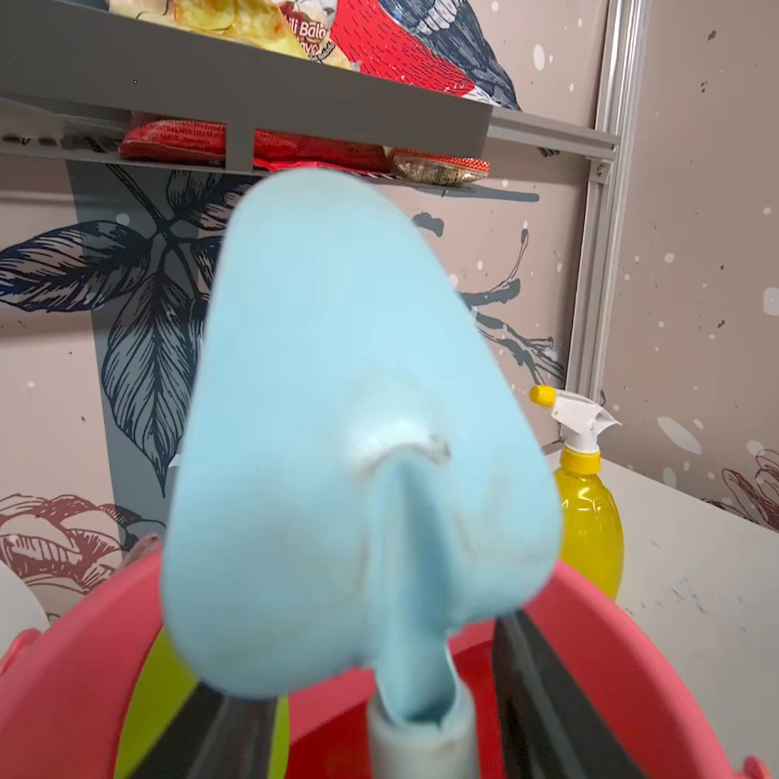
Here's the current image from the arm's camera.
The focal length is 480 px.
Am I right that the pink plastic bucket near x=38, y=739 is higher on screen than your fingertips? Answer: No.
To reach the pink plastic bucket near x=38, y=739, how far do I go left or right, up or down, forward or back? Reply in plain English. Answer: Expressed in the hand's own frame, the displacement to the pink plastic bucket near x=38, y=739 is 10.5 cm left, 7.2 cm down and 1.7 cm forward.
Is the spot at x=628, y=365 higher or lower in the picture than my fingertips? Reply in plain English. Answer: In the picture, the spot at x=628, y=365 appears higher than the fingertips.
